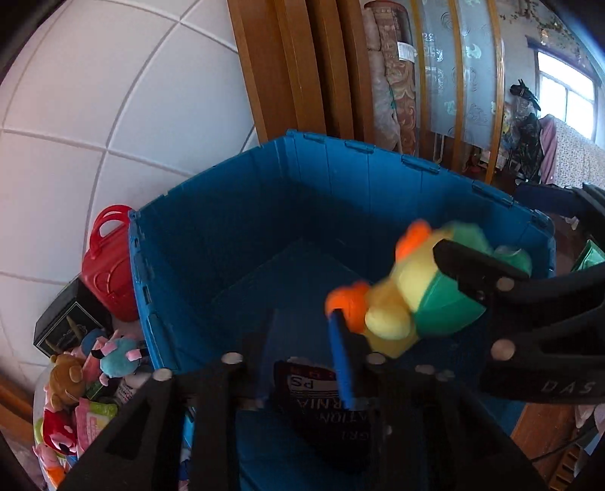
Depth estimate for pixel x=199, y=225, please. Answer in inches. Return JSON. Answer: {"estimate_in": 18.2}
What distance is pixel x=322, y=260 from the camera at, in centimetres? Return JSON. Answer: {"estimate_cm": 59.8}
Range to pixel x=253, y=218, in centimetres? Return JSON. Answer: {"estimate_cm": 54.3}
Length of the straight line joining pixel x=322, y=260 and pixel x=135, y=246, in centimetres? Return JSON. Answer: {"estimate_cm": 44.2}
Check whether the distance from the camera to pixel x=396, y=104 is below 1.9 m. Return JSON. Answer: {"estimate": true}
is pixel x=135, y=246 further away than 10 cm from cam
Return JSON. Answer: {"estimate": true}
